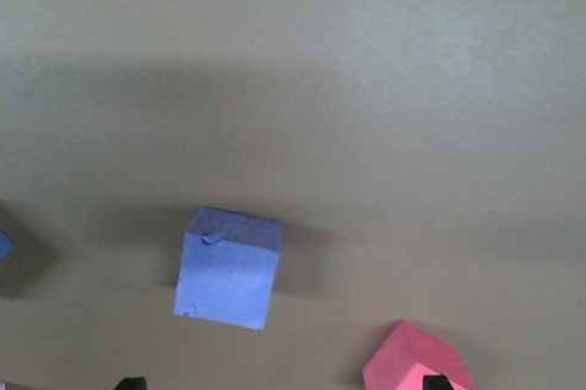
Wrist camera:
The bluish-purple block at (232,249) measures 2.4in across.
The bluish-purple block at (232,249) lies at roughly 12.0in from the camera.
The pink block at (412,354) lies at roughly 13.6in from the camera.
